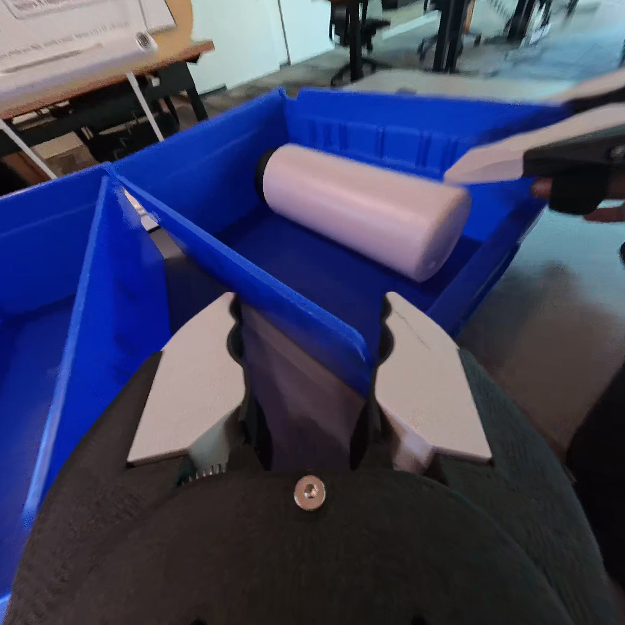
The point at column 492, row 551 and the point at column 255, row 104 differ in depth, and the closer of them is the point at column 492, row 551.
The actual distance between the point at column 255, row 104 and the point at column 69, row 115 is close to 150 cm.
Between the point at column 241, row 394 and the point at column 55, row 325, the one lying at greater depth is the point at column 55, row 325.
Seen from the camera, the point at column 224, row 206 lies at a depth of 31 cm.
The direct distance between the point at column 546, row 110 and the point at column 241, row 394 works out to 25 cm.
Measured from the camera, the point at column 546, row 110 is 17 cm away.
